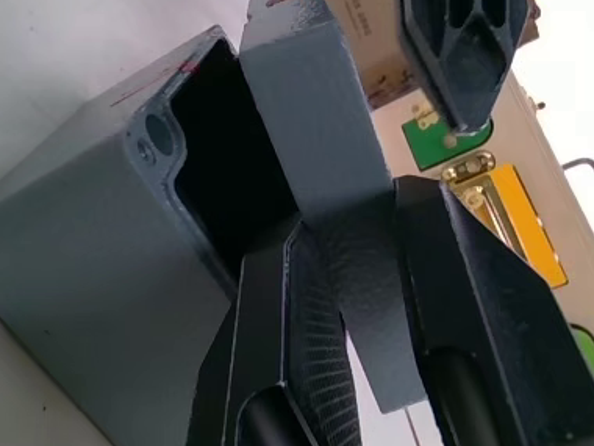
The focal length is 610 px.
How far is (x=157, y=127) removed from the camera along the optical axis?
9.4 cm

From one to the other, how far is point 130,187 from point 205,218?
0.016m

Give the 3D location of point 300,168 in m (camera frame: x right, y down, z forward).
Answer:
(0.001, -0.009, 0.095)

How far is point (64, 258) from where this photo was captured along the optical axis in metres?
0.095

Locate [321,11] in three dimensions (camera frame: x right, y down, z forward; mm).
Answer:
(4, -34, 96)

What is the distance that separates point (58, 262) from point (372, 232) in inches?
1.97

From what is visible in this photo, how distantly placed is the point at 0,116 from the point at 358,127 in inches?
2.77

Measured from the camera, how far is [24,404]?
0.322 ft

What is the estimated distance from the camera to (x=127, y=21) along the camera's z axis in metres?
0.184

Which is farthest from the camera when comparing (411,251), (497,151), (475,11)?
(497,151)

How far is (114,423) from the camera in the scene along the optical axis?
110mm

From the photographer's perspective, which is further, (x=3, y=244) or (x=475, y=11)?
(x=475, y=11)

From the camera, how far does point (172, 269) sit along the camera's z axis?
0.316ft

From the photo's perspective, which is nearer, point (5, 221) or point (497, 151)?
point (5, 221)

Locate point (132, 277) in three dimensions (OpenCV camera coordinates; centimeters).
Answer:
(-2.6, 0.9, 9.7)

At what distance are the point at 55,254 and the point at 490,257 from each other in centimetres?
6.4

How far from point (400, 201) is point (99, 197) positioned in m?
0.045

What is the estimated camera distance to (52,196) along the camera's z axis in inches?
3.56

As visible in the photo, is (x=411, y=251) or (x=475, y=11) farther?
(x=475, y=11)

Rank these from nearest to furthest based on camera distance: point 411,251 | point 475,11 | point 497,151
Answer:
point 411,251 → point 475,11 → point 497,151

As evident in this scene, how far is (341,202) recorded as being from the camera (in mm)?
98

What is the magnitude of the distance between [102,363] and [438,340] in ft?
0.206

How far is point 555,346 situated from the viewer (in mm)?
64
